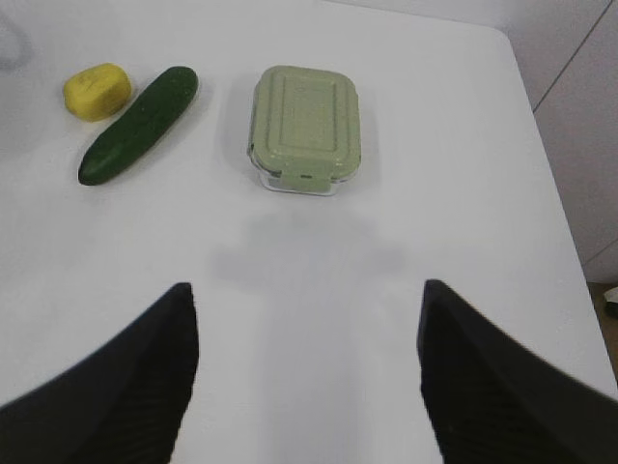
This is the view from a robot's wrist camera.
**Can the hand, opened 0.03 m, get around the lemon at (98, 92)? True or false?**
false

